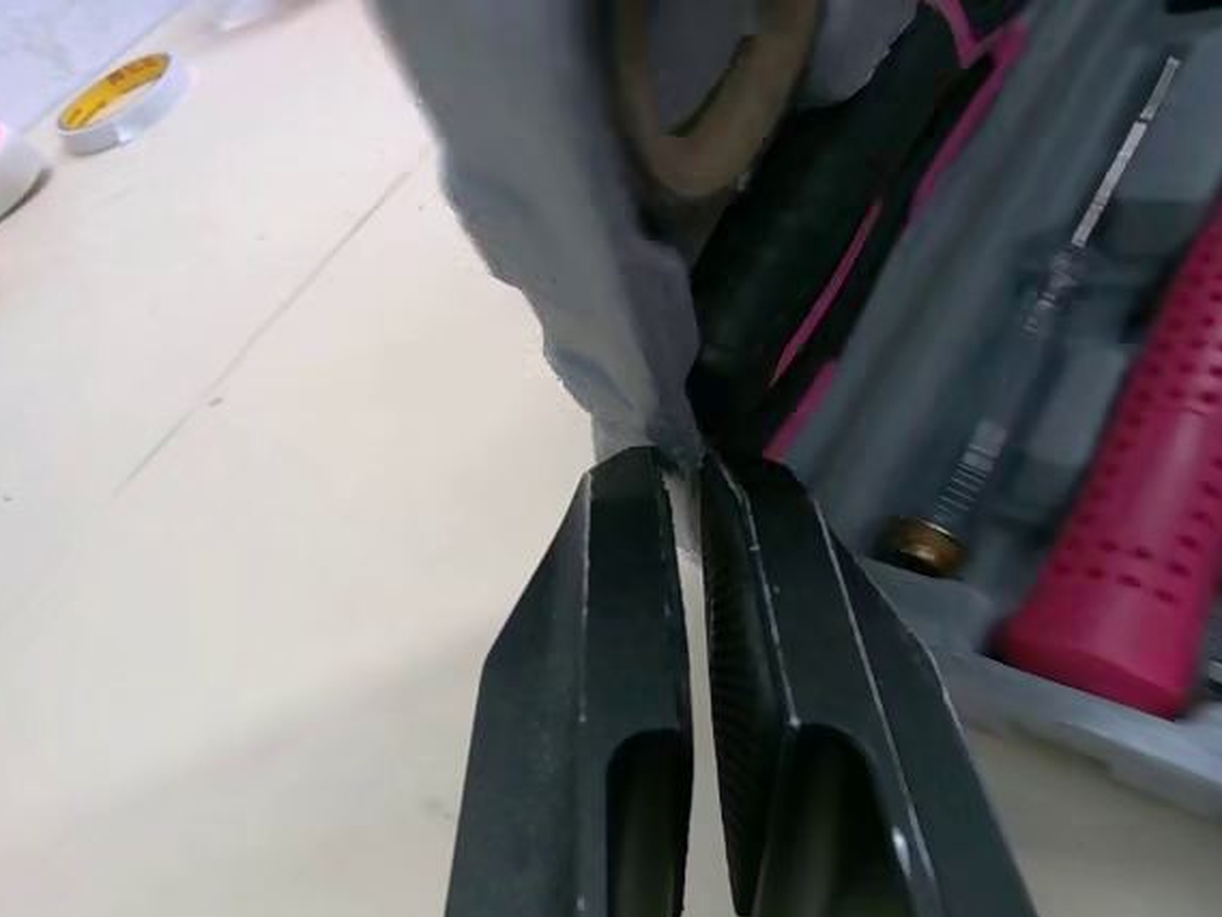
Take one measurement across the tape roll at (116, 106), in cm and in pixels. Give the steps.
True span: about 8.8 cm
Endpoints: (64, 145), (179, 62)
Span in pixels = sqrt((179 - 64)^2 + (145 - 62)^2) = 142 px
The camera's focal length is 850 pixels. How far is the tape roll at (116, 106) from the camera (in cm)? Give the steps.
Distance = focal length * true span / span in pixels = 850 * 8.8 / 142 = 52.7 cm
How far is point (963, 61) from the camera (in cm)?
10.2
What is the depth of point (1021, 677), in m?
0.112
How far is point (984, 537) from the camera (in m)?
0.135
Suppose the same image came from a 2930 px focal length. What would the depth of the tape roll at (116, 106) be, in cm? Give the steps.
Distance = focal length * true span / span in pixels = 2930 * 8.8 / 142 = 181.6 cm
